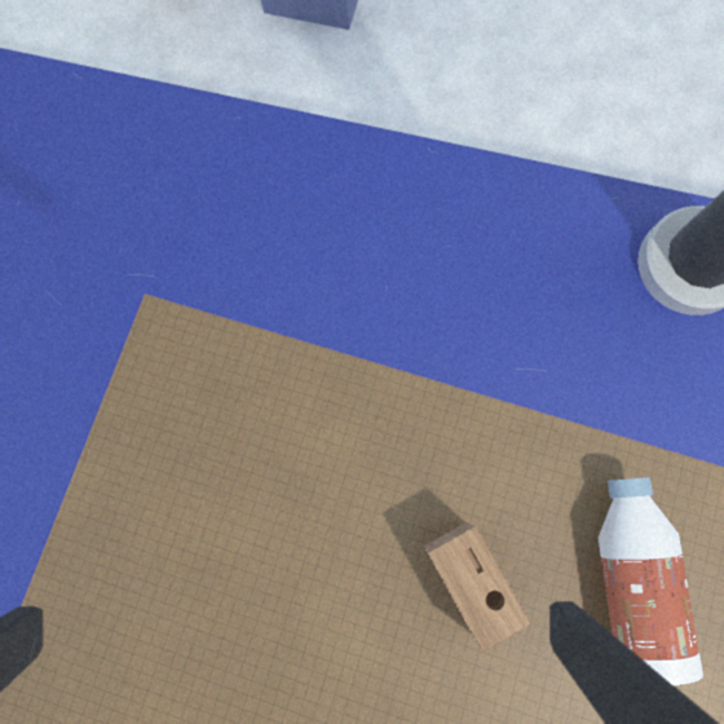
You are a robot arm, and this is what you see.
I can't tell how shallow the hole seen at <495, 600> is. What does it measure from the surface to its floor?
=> 0.7 inches
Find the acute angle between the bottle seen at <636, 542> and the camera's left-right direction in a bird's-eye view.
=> 86 deg
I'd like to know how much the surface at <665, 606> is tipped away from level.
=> 2 deg
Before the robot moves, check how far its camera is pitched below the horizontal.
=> 78 deg
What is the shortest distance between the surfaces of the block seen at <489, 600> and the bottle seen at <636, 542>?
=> 2.5 inches
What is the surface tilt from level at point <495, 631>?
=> 0 deg
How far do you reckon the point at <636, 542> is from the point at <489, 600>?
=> 4.4 inches
